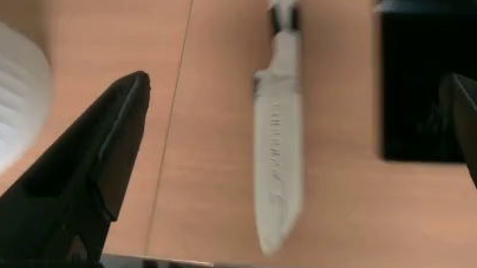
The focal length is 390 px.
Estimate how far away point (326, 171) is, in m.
0.33
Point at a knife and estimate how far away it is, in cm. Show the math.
Location: (279, 170)
Edges: (254, 110), (301, 110)
Apparent size = 301 − 254 = 47 px
Real size ≈ 4.2 cm
Depth = focal length × real size ÷ apparent size = 390 × 4.2 ÷ 47 = 34.9 cm
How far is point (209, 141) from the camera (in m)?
0.35
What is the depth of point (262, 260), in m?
0.31
